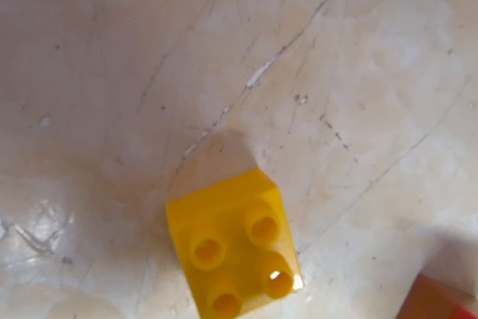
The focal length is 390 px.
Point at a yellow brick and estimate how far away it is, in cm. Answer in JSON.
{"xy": [227, 224], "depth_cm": 10.6}
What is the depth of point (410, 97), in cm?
13.2
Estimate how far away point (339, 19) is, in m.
0.122
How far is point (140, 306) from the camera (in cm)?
12.5
